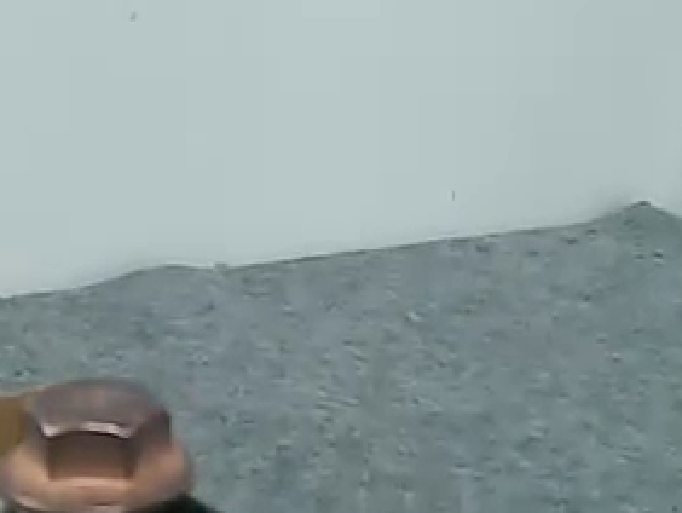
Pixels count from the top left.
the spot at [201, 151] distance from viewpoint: 0.533 meters
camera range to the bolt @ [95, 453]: 0.110 meters
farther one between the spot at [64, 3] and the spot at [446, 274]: the spot at [446, 274]
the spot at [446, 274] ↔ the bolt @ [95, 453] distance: 0.465 meters
